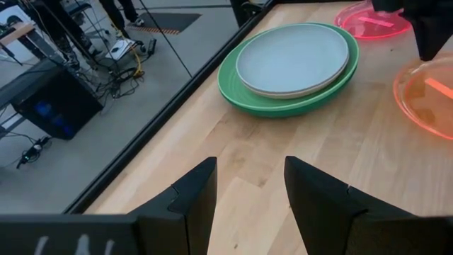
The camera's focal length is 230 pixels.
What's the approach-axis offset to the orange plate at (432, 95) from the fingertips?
24.2 cm
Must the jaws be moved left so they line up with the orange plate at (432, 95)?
No
